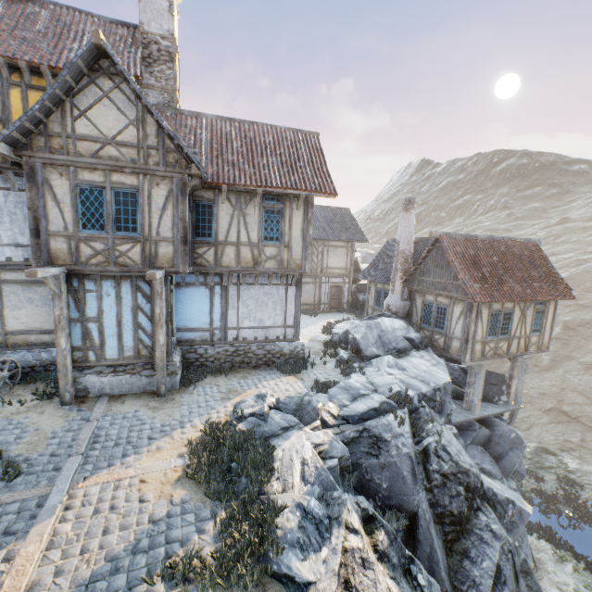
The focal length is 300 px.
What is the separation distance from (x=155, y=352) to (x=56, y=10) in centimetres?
1228

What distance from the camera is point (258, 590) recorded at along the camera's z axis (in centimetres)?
414

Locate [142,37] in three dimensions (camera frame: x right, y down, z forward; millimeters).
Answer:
(-5599, -9411, 10792)

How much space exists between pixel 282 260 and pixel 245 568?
8.89m

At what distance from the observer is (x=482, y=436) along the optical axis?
15.3m

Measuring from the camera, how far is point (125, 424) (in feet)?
26.3

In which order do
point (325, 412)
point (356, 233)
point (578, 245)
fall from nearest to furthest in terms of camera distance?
1. point (325, 412)
2. point (356, 233)
3. point (578, 245)

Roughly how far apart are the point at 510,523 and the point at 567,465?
15145 mm

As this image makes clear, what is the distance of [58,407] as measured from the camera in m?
8.73

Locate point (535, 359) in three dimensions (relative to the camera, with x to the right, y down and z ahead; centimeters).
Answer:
(2555, 678, 3157)

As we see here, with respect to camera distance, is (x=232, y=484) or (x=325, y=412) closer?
(x=232, y=484)

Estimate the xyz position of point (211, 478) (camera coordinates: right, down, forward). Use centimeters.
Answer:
(-171, 369, 600)

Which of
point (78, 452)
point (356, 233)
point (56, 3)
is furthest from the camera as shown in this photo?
point (356, 233)

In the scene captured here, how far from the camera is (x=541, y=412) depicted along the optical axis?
2554 cm

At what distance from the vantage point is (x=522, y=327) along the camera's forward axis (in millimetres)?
14949

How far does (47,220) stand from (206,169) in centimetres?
488

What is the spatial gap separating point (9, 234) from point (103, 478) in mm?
8781

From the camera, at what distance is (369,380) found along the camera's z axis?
1110 centimetres

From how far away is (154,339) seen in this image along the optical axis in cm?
969

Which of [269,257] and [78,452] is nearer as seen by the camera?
[78,452]

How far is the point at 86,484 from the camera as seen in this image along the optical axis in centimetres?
597

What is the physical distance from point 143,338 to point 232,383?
3.39m

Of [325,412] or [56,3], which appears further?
[56,3]
